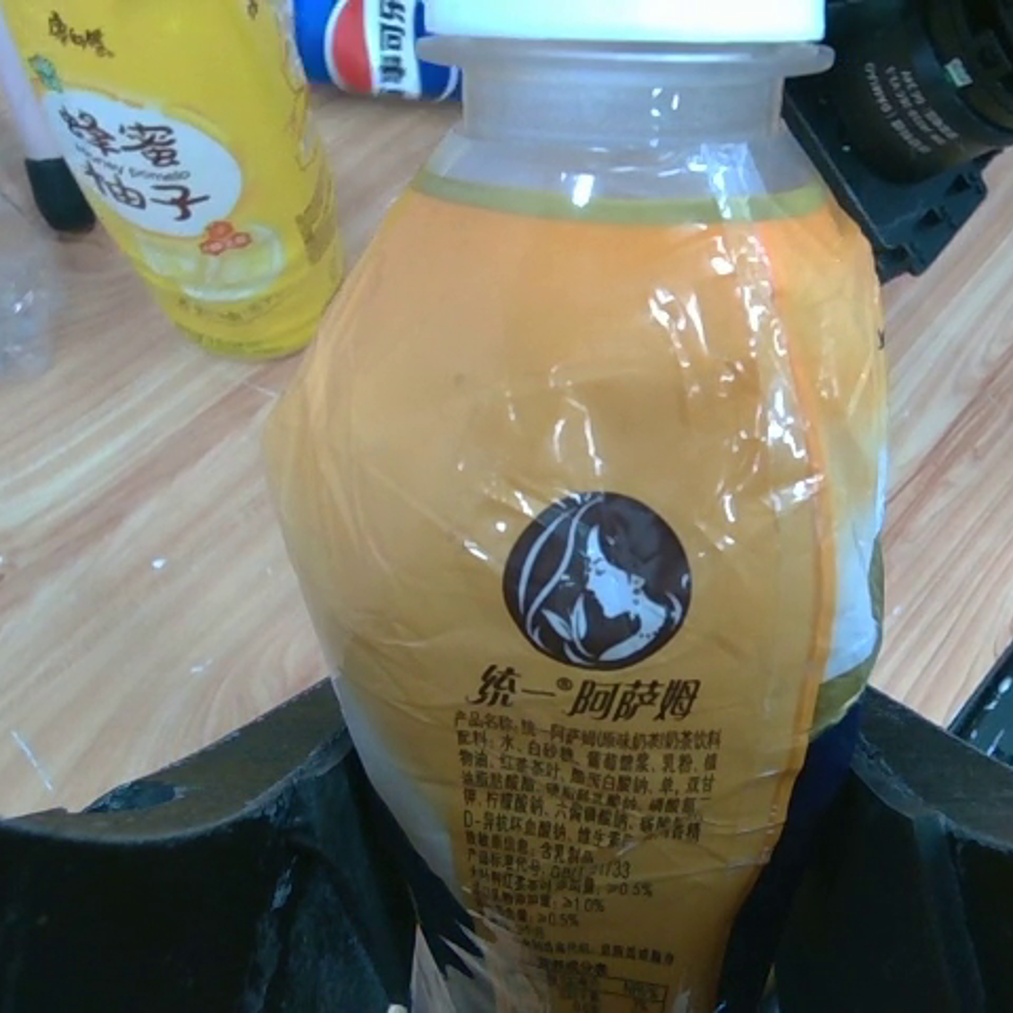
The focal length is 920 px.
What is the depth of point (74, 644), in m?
0.295
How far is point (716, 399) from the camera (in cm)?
7.0
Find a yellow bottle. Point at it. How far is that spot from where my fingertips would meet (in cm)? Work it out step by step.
Where the fingertips would meet: pixel (598, 622), depth ≈ 14.9 cm
Yellow bottle: pixel (171, 85), depth ≈ 21.1 cm
Forward = object depth - fingertip depth = 21.1 - 14.9 = 6.2 cm
Right of the fingertips ≈ -10.0 cm
Down from the fingertips ≈ -11.8 cm
Distance = sqrt(forward^2 + right^2 + down^2) = sqrt(6.2^2 + (-10.0)^2 + (-11.8)^2) = 16.7 cm
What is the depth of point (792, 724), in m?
0.076
